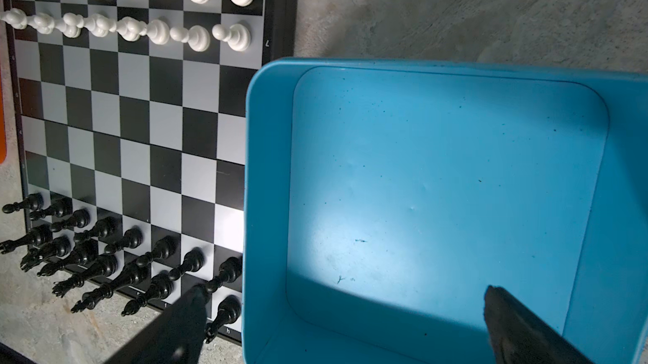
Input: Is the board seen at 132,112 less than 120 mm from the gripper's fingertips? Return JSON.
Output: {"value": false}
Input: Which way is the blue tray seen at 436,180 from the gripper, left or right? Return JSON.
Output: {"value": "right"}
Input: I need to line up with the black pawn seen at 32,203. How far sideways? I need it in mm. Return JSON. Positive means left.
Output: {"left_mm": 295}
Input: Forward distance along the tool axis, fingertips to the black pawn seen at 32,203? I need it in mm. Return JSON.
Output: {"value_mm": 157}
